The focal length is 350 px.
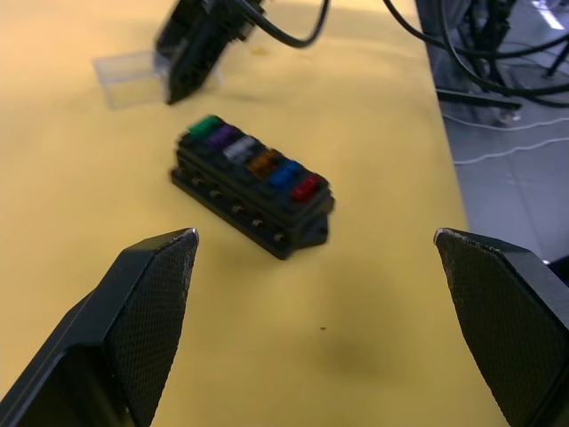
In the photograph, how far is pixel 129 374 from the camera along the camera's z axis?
6.2 centimetres

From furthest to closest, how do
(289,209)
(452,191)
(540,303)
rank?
(452,191), (289,209), (540,303)

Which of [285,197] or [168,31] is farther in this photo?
[168,31]

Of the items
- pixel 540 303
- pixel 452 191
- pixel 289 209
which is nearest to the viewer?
pixel 540 303

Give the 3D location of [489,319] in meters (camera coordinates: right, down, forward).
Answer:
(0.044, 0.023, 0.076)

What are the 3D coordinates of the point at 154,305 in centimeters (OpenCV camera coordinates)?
(-2.6, 1.9, 7.1)

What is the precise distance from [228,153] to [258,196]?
0.035 m

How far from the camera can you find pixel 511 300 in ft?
0.228

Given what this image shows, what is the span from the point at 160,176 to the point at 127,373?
0.193m

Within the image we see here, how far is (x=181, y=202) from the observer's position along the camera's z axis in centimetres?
22.7

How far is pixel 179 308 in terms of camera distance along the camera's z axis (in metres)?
0.086

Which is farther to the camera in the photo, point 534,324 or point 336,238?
point 336,238

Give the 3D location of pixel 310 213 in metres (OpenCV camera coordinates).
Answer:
(0.014, 0.001, 0.193)

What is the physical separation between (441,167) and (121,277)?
0.252 meters

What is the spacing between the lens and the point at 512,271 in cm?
7.0

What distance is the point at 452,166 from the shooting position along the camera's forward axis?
26.8cm

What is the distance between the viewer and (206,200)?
21.2cm

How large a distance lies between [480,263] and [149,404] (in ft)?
0.249

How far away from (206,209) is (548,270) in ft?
0.606

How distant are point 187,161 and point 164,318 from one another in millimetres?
150

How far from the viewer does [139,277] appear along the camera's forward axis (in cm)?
6.7

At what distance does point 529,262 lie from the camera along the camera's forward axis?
2.79 inches

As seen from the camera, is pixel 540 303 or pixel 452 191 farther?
pixel 452 191
